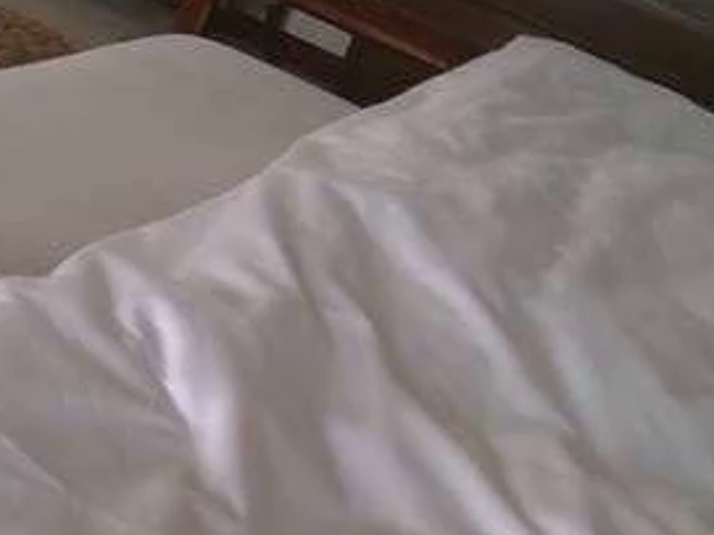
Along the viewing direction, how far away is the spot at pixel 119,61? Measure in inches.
55.4 inches
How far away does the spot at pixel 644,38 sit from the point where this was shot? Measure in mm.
3050 millimeters
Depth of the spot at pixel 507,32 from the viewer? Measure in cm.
314.8 centimeters
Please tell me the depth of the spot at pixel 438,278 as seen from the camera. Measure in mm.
612 millimeters
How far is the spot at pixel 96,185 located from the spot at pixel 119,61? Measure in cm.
45.9 centimeters
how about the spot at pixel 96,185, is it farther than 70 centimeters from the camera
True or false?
true
